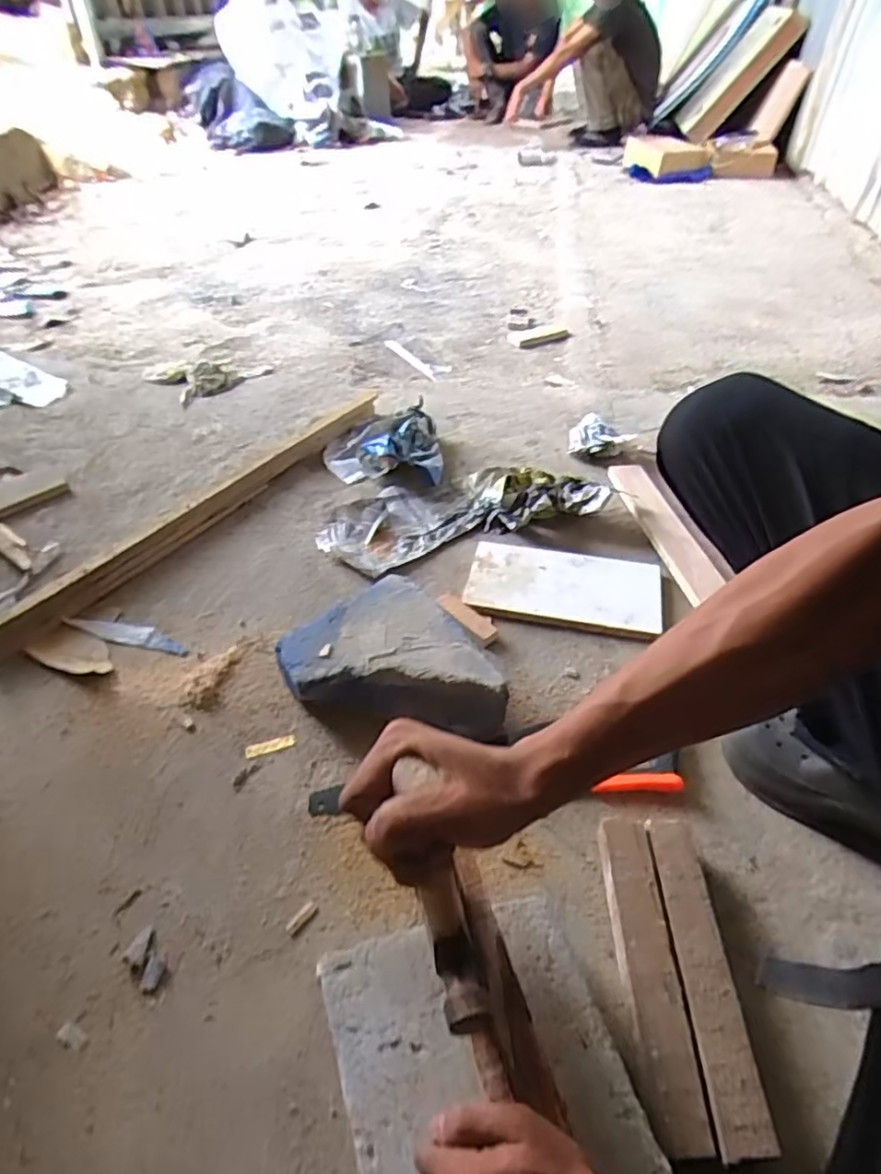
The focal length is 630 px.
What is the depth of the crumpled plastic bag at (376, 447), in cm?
115.3
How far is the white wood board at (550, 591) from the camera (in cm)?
90.9
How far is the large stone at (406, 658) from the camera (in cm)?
79.1
